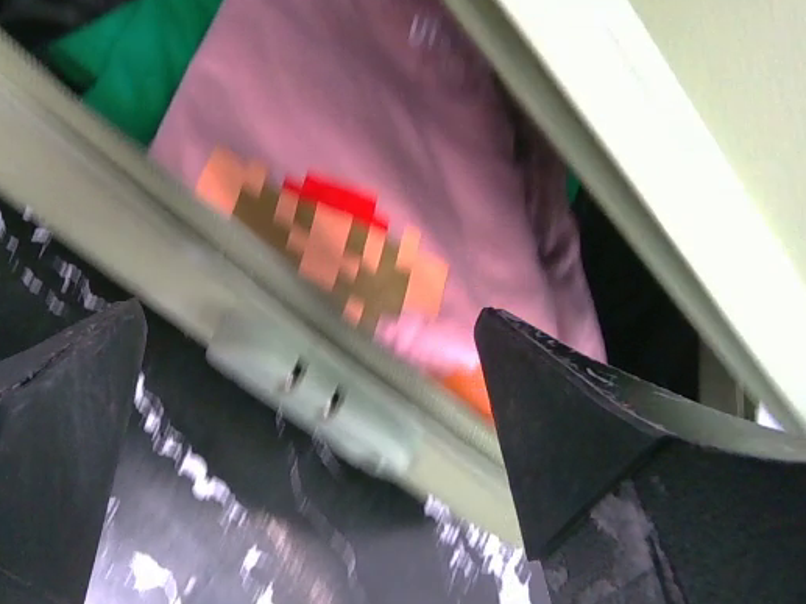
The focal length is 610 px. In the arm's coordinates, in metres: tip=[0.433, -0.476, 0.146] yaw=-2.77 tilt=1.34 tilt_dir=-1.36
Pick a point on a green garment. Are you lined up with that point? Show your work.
Green garment: pixel (181, 21)
Where the gripper would land, going straight down: (237, 355)
Offset right in the image ≈ -0.023 m
Offset up in the image ≈ 0.137 m
Image right, in the arm's axes = (cos(yaw), sin(yaw)) = (cos(-2.77), sin(-2.77)) = (-0.932, -0.363)
Image up, in the arm's axes = (-sin(yaw), cos(yaw)) = (0.363, -0.932)
Move = offset right · image right + offset up · image up = -0.023 · (-0.932, -0.363) + 0.137 · (0.363, -0.932) = (0.071, -0.119) m
Goal = tip + move = (0.433, -0.476) + (0.071, -0.119) = (0.504, -0.595) m
Length of the move = √(0.071² + (-0.119)²) = 0.139 m
Lined up (within 0.02 m)? 0.139 ≥ 0.02, so no
